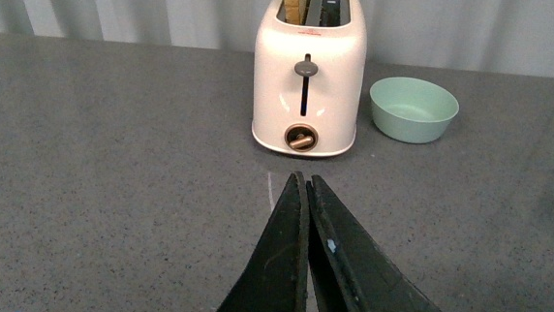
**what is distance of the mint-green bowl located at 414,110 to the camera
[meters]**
0.581 meters.

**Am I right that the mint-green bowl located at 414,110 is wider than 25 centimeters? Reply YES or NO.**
NO.

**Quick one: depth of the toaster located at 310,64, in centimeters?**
39.1 centimeters.

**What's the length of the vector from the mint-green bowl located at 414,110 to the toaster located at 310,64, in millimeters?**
264 millimeters.

